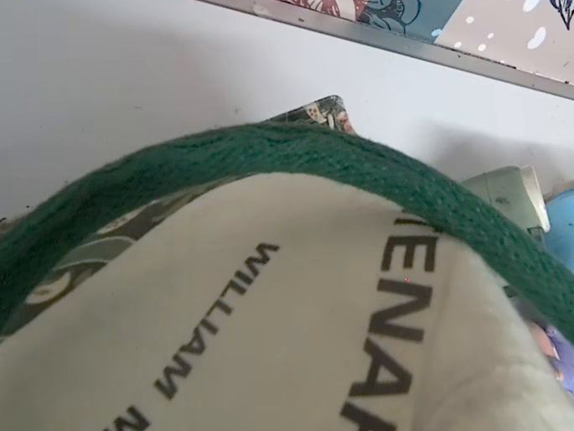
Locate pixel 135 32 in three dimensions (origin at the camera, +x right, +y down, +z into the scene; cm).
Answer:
(-9.6, -11.5, 39.4)

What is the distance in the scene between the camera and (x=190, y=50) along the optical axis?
15.92 inches

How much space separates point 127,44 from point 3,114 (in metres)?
0.083

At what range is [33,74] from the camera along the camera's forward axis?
0.361 metres

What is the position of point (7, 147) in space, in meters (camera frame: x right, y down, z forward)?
(-0.145, -0.037, 0.342)

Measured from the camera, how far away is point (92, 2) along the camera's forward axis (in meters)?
0.389

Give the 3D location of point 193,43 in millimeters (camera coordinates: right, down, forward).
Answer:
(-62, -114, 406)

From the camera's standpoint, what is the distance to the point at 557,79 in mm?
607

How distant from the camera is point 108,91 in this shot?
1.226 ft

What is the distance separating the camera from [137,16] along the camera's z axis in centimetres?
39.8

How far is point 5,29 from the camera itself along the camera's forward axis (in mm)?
364

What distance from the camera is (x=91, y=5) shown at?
15.32 inches

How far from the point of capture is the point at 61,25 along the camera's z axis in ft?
1.235
